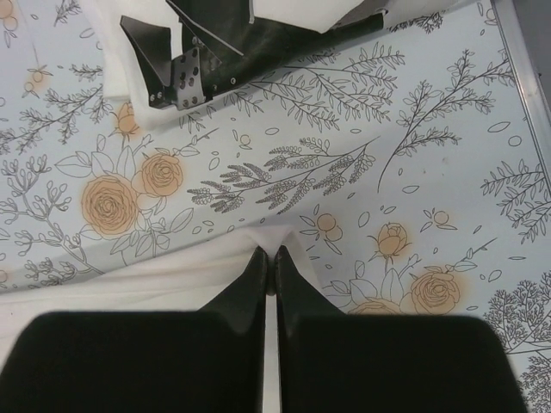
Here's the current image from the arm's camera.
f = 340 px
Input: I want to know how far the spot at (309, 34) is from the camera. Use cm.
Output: about 16.1 cm
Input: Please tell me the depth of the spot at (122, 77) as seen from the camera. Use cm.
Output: about 18.6 cm
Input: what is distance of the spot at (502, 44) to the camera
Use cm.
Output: about 17.5 cm
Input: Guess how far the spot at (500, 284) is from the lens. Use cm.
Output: about 18.7 cm
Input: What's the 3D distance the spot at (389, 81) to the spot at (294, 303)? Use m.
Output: about 0.148 m
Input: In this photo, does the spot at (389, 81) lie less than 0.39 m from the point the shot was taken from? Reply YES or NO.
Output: YES
